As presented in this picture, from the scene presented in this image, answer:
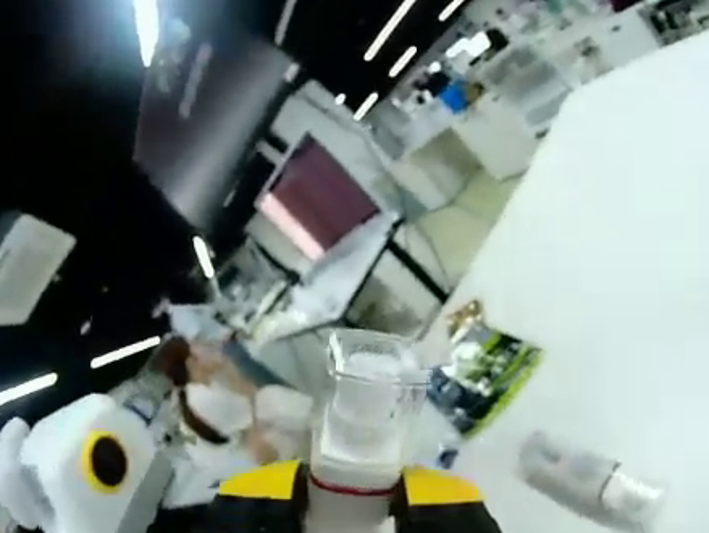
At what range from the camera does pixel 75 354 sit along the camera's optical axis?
3.079 m

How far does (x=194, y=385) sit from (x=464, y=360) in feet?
3.965

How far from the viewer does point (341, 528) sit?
0.287ft

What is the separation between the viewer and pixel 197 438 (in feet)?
3.621

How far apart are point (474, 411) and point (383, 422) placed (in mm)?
273

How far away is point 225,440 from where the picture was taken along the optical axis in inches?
46.18

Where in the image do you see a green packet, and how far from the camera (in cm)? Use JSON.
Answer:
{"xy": [493, 367], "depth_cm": 33.5}

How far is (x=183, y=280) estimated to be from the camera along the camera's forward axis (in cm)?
391.9

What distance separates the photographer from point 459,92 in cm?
254.3

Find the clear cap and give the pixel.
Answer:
[370,396]

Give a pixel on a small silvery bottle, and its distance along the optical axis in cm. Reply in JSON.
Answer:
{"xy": [590, 482], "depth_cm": 14.0}

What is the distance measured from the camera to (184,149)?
0.708m

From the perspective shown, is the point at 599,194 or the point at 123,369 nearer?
the point at 599,194

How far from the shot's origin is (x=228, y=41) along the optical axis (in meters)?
0.469

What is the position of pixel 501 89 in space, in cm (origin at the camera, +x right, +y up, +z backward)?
(81.4, 101.2, -161.0)

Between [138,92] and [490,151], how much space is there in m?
2.787

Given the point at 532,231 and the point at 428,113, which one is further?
the point at 428,113

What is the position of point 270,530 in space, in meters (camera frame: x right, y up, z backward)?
(-0.019, -0.058, -0.058)

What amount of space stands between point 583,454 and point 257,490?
203 millimetres

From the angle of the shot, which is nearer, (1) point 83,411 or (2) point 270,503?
(2) point 270,503
